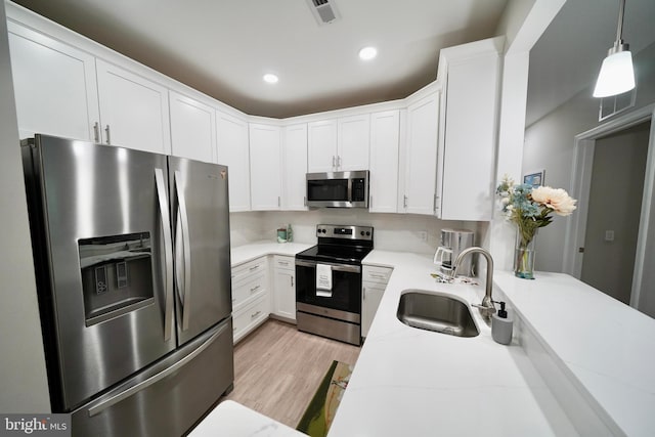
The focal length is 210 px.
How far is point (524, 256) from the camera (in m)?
1.27
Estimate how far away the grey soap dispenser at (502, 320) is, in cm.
93.5
